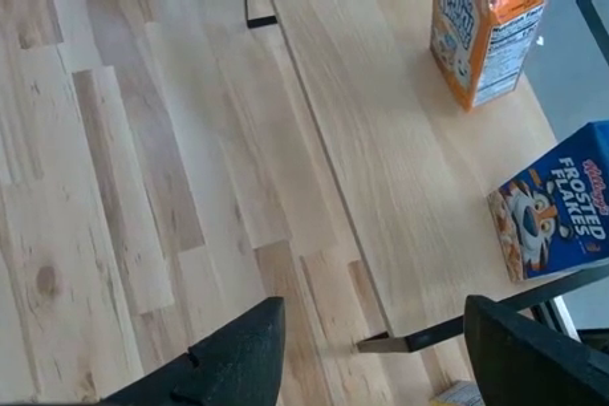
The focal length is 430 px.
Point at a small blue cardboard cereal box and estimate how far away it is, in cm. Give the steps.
Pixel: (595, 206)
Endpoints: (573, 134), (604, 259)
Apparent size = √((604 − 573)² + (259 − 134)²) = 129 px
Real size ≈ 7.3 cm
Depth = focal length × real size ÷ apparent size = 430 × 7.3 ÷ 129 = 24.3 cm
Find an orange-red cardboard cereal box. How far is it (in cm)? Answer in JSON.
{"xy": [483, 28], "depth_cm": 27.6}
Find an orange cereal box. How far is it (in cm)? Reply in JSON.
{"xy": [459, 405], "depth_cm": 38.1}
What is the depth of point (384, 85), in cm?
35.6
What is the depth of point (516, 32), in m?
0.280
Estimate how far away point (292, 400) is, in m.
0.425
